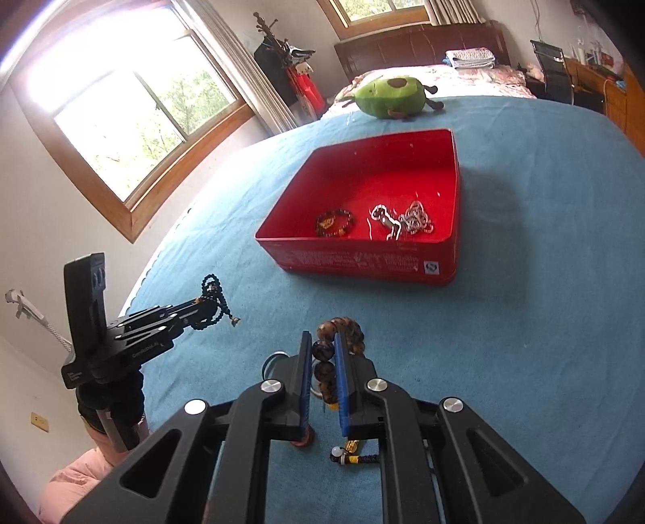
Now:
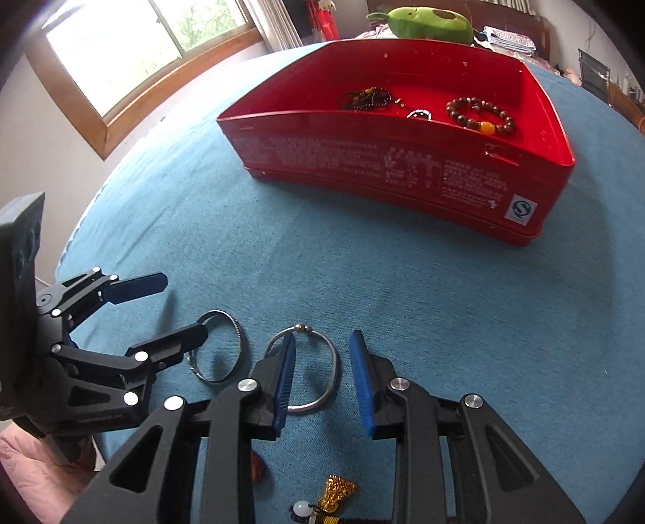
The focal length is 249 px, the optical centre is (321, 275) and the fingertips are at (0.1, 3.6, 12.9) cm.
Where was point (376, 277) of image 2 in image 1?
[361, 322]
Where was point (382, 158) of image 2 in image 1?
[353, 257]
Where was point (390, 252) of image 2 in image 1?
[367, 307]
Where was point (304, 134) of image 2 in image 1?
[311, 249]
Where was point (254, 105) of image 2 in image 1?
[276, 226]
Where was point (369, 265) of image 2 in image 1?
[356, 316]
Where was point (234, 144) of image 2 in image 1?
[268, 252]
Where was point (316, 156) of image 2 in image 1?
[320, 259]
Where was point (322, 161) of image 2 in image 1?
[323, 261]
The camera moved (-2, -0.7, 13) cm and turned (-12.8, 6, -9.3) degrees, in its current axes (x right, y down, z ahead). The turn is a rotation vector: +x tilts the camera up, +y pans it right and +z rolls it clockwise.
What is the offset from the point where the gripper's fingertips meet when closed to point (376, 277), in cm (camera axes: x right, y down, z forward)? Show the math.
Match in image 1: (361, 322)
Lens distortion: small
Corrected for the turn = (361, 322) rotated by (12.8, -6, 9.3) degrees = (331, 269)
Parallax in x = 331 - 376 = -45 px
Pixels from centre = 331 - 321 = 10 px
Depth = (focal length * move right - pixels from centre * move ahead) / parallax = (249 * (-2) - 10 * 13) / (-45) = (-498 - 130) / (-45) = -628 / (-45) = 14.0 cm
Right of the camera = (x - centre x) * depth / focal length = (376 - 321) * 14.0 / 249 = 3.1 cm
Down from the camera = (y - centre y) * depth / focal length = (277 - 275) * 14.0 / 249 = 0.1 cm
Offset = (right, down, depth) - fingertips = (3.1, 0.1, 14.0) - (0.1, 3.6, 12.9) = (3.0, -3.5, 1.1) cm
Between the fingers? no
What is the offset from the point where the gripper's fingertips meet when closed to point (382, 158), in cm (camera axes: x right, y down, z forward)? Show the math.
Match in image 1: (353, 257)
Lens distortion: too large to triangulate
Depth by eye ≈ 12.6 cm
Right of the camera ≈ 3.4 cm
Down from the camera ≈ -6.6 cm
Offset = (right, down, depth) - fingertips = (3.4, -6.6, 12.6) - (0.1, 3.6, 12.9) = (3.3, -10.2, -0.3) cm
Between the fingers? no
